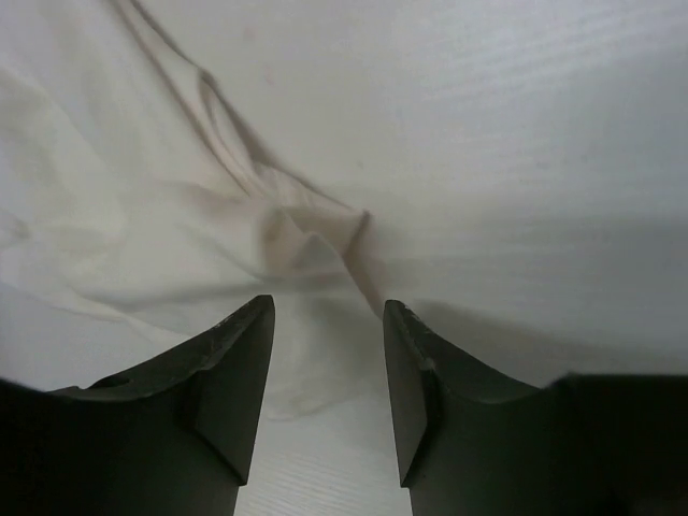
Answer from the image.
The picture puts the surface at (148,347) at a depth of 11.1 inches.
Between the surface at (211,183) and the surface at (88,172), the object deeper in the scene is the surface at (88,172).
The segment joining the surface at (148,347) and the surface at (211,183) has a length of 5.7 inches.
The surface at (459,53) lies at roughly 5.5 inches from the camera.
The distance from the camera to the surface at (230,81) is 7.6 inches.
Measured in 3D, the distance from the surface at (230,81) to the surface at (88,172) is 4.5 inches.
